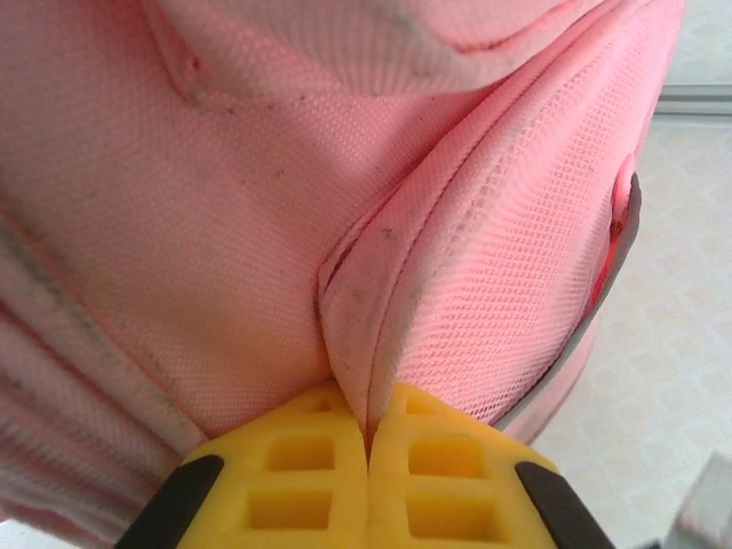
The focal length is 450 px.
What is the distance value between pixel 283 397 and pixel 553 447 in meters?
0.699

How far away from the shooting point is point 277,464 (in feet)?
0.238

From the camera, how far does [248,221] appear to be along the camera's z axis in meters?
0.067

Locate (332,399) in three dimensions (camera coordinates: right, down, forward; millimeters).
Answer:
(-6, 24, 84)

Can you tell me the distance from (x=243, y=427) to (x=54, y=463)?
27 millimetres

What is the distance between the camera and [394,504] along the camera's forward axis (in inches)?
2.17

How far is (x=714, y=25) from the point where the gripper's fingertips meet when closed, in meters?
0.614

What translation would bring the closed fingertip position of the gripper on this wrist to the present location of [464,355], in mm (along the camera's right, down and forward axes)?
(20, -17, 2)

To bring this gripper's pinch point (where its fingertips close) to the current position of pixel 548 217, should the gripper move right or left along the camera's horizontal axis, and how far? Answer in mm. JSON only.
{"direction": "right", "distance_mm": 39}

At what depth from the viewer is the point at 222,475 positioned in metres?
0.061

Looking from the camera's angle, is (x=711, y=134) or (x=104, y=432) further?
(x=711, y=134)

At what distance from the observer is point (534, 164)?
0.085 meters

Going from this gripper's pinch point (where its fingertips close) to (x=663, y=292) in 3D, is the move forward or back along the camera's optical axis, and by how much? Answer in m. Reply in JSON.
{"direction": "forward", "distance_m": 0.503}

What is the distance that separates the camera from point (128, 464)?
0.070 metres

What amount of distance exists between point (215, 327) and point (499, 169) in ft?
0.179

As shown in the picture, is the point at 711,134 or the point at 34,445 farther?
the point at 711,134

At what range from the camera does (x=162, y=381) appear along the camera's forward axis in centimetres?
6.9

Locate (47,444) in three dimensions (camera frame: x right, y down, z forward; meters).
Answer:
(-0.044, 0.024, 0.062)

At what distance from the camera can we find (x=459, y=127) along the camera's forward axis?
78 mm

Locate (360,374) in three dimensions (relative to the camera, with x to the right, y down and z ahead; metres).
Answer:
(0.000, 0.017, 0.077)

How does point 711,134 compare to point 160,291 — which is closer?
point 160,291

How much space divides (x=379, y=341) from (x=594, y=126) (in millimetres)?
69

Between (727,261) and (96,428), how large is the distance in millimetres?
705

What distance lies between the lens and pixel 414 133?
7.6 cm

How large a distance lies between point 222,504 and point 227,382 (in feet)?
0.079
